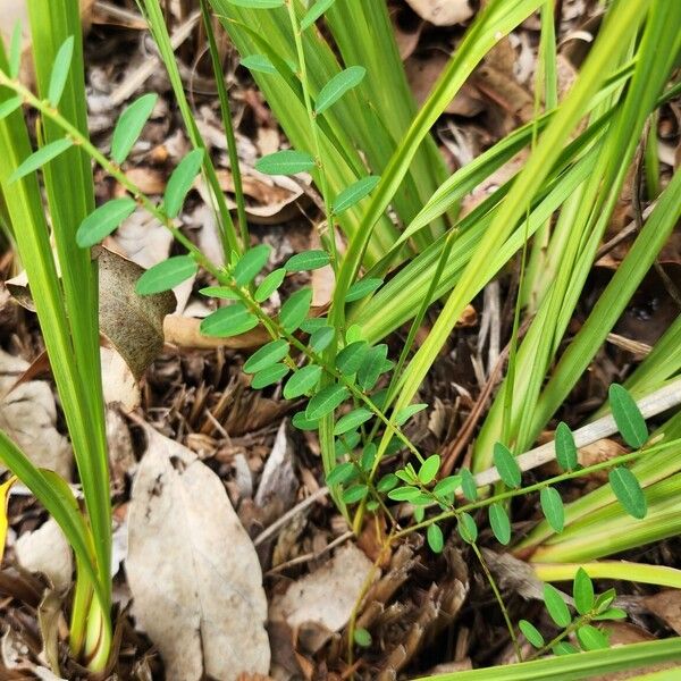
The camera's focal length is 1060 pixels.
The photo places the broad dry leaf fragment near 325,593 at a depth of 37.2 centimetres.
